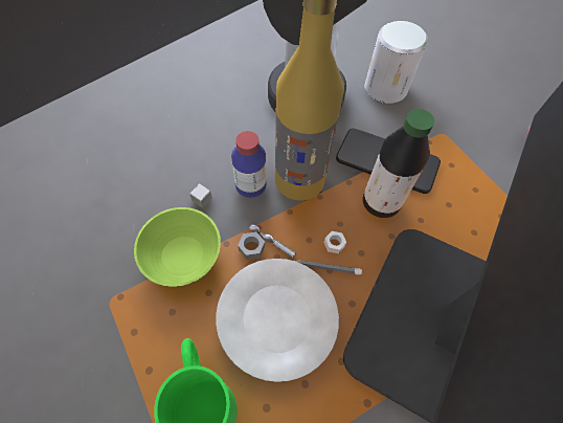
distance from camera to the nut at (x=335, y=237)? Use centimetres. Tell me briefly.

56.3 cm or so.

Quick one: the cube at (x=201, y=196) nearer the lens than the point at (x=136, y=43)?

Yep

Depth check: is the point at (x=164, y=302) in front of the point at (x=144, y=96) from the camera's point of view?

Yep

So how far away from us is the pencil at (x=331, y=267) in this picture? Use centimetres. Tell me briefly.

Looks like 53.9 cm.

